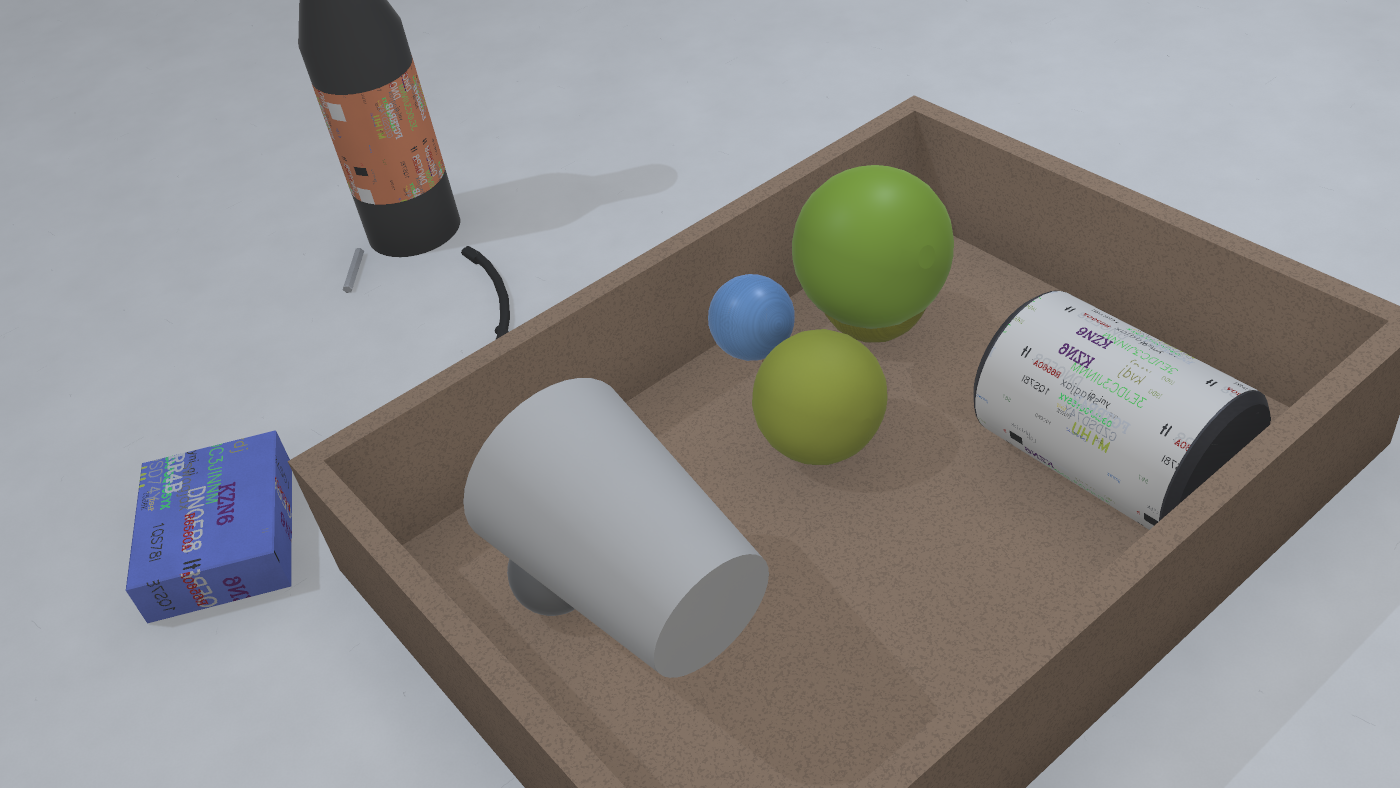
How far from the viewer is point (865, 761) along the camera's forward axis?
1.692 feet

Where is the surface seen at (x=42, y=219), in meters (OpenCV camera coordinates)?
(-0.457, -0.121, 0.907)

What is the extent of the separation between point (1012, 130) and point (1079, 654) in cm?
45.8

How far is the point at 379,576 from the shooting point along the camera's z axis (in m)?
0.543

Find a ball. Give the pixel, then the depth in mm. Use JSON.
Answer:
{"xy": [750, 316], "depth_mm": 624}

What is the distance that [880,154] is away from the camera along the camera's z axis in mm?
729

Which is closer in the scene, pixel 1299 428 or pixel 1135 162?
pixel 1299 428

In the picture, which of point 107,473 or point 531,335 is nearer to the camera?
point 531,335

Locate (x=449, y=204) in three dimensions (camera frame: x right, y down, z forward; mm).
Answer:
(-157, -119, 820)

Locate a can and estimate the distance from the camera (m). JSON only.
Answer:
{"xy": [1112, 405], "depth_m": 0.552}

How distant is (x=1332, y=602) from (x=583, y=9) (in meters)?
0.730

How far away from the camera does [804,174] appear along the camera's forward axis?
0.697 metres

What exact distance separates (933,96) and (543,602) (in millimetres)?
486

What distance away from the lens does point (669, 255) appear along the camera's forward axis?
0.658 m

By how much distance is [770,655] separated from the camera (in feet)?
1.833

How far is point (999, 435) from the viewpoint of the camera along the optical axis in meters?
0.611

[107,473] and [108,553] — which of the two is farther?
[107,473]

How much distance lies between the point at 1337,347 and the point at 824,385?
231 millimetres

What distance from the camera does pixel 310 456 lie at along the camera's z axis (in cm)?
58.0
